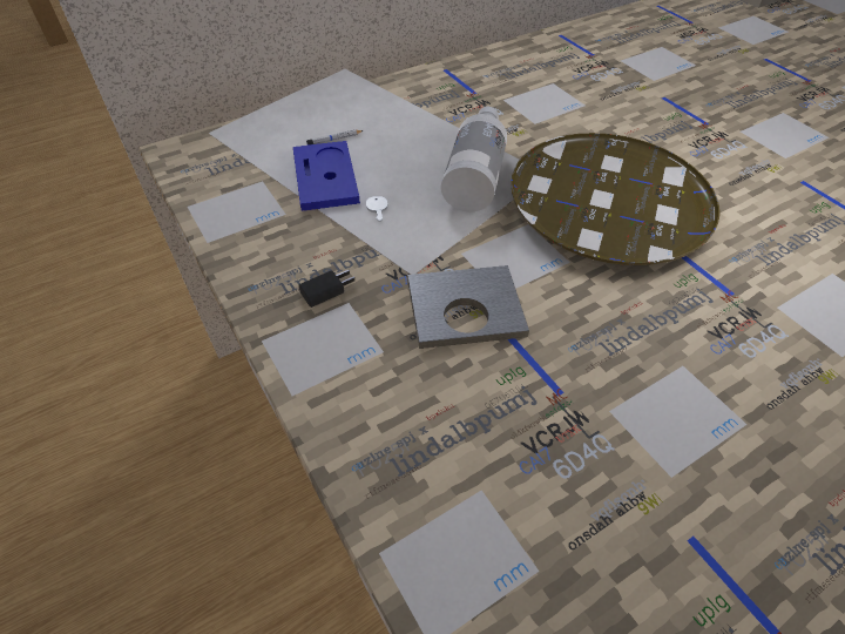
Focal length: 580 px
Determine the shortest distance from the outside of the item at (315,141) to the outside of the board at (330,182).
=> About 1.4 centimetres.
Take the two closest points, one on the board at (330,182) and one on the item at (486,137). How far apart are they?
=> About 10.6 centimetres.
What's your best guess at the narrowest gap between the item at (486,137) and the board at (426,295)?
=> About 10.1 centimetres.
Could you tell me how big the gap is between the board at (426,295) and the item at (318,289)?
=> About 6.0 centimetres.
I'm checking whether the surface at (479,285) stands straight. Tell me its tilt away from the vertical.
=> About 90 degrees.
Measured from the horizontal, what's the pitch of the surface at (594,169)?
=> About 0 degrees.
